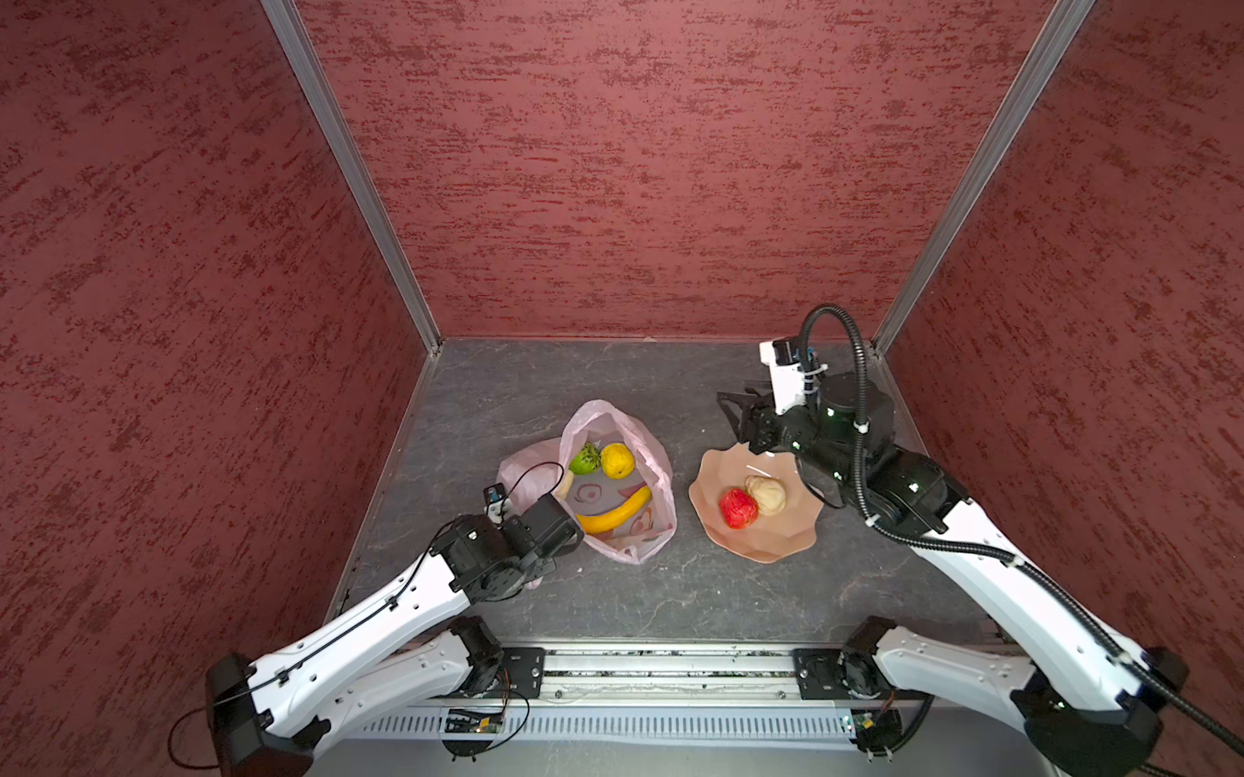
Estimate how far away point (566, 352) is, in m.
1.213
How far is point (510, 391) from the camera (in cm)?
113.3
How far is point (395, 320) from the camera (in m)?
1.092
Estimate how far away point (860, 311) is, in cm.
120.0
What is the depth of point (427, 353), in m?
1.268
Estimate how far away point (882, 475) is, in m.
0.495
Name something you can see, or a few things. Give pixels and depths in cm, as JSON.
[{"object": "red fake strawberry", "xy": [738, 509], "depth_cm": 86.9}, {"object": "yellow fake lemon", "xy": [616, 458], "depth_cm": 94.0}]
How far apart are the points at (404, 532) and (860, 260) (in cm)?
113.6
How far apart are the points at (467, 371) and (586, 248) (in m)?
0.431
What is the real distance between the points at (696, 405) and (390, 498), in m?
0.687
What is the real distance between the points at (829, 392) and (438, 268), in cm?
95.3
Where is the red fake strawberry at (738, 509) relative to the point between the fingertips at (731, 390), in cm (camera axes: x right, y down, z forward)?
5.3, 22.3, 20.0
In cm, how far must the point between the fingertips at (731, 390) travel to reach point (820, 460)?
17.5
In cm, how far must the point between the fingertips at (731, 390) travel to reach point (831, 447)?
18.0
